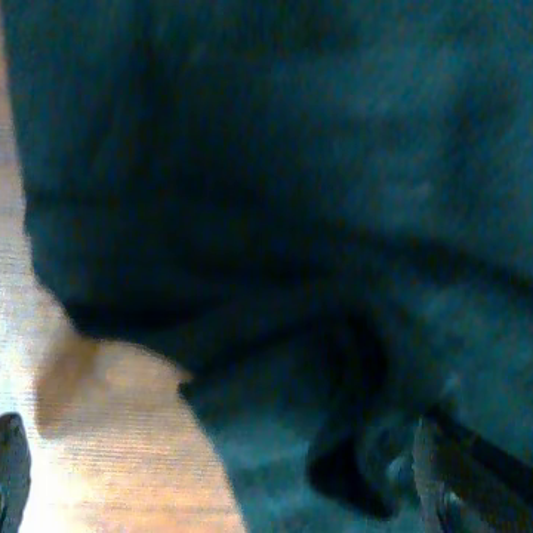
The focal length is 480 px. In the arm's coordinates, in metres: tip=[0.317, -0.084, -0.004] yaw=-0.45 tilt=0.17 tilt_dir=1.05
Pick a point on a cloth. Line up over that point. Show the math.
Cloth: at (360, 190)
Spot straight below the gripper: (219, 426)
Gap right in the picture ≈ 0.024 m
Gap up in the picture ≈ 0.048 m
Picture right, in the arm's axes = (cos(yaw), sin(yaw)) = (cos(-0.45), sin(-0.45)) = (0.900, -0.435)
Picture up, in the arm's axes = (-sin(yaw), cos(yaw)) = (0.435, 0.900)
Move = gap right * picture right + gap up * picture up = 0.024 * (0.900, -0.435) + 0.048 * (0.435, 0.900) = (0.042, 0.033) m
New position = tip + move = (0.317, -0.084) + (0.042, 0.033) = (0.359, -0.051) m
Distance to move = sqrt(0.042^2 + 0.033^2) = 0.053 m
Lined up before moving (within 0.02 m)? 0.053 >= 0.02, so no
